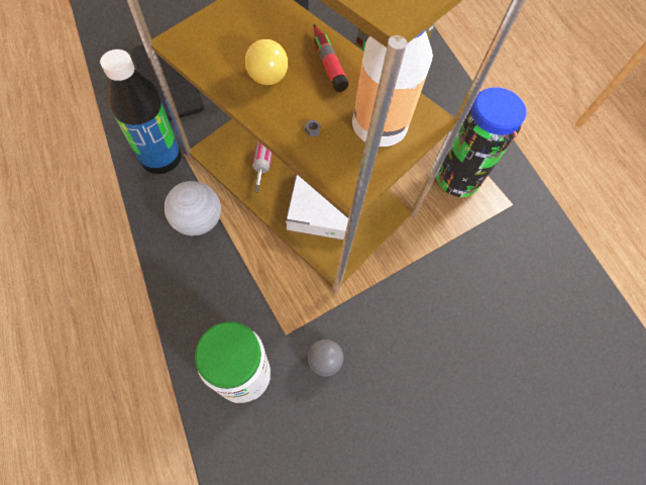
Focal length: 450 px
Input: What distance is there between the screwdriver near (261, 163) and the bottle near (140, 114)?
Options: 46.6 centimetres | 26.9 centimetres | 15.5 centimetres | 80.7 centimetres
Output: 15.5 centimetres
Input: Depth of the ball near (325, 358) from the viewer?
Options: 96.8 centimetres | 48.1 centimetres
Output: 48.1 centimetres
Input: Tell me the distance between the camera and the marker near (330, 61).
Options: 71.9 centimetres | 119.2 centimetres | 43.4 centimetres | 197.5 centimetres
Output: 43.4 centimetres
Input: Need the camera-distance difference: the screwdriver near (261, 163) minus the bottle near (140, 114).
Options: 12.2 centimetres | 8.3 centimetres
Output: 8.3 centimetres
